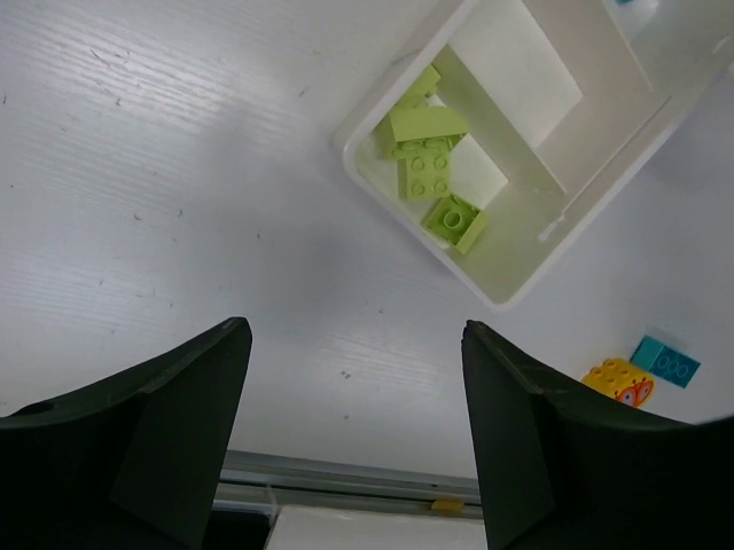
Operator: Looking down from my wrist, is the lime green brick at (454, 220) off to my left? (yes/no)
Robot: No.
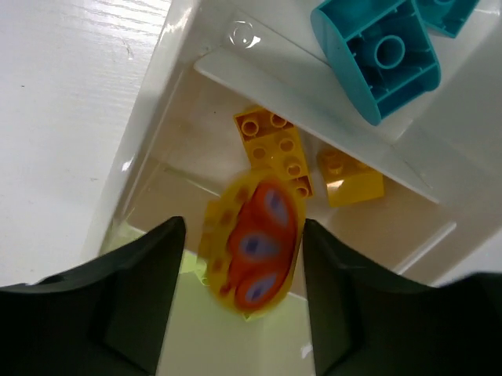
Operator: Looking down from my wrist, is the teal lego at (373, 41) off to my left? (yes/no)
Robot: No.
